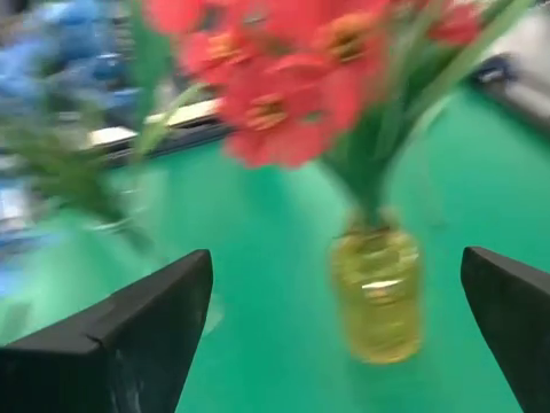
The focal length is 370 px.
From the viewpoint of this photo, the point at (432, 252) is 13.6 in away.
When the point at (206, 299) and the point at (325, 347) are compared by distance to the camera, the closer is the point at (206, 299).
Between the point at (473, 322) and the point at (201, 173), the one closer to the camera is the point at (473, 322).
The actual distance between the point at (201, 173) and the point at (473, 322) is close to 16.2 in.
